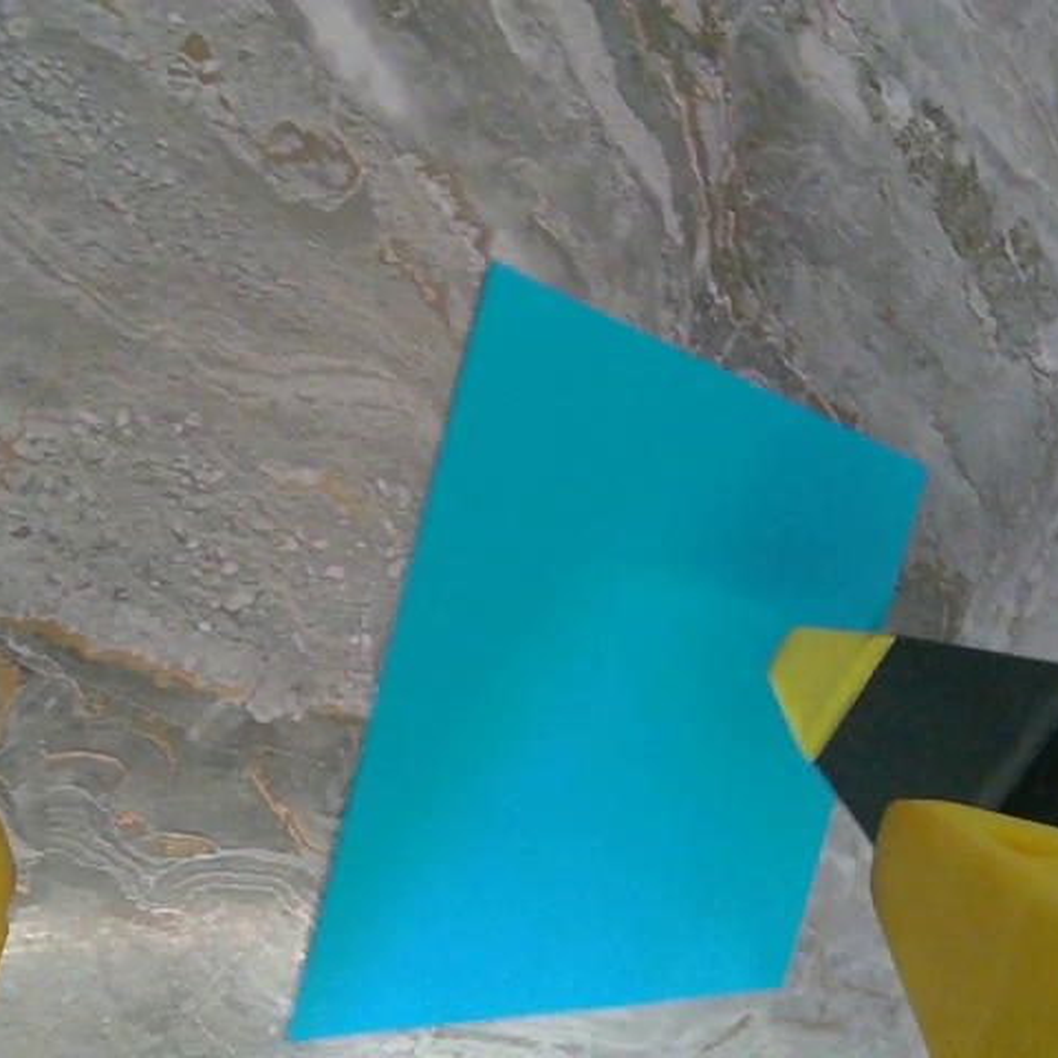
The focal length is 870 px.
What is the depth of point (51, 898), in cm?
17.7
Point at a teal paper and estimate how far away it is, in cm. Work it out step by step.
Location: (587, 814)
Edge pixels: (534, 1013), (709, 366)
Size in pixels = √((709 − 534)² + (1013 − 366)²) = 670 px
Physical size ≈ 19.3 cm
Distance = focal length × physical size ÷ size in pixels = 870 × 19.3 ÷ 670 = 25.1 cm
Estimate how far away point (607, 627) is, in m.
0.241
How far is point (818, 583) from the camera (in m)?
0.284
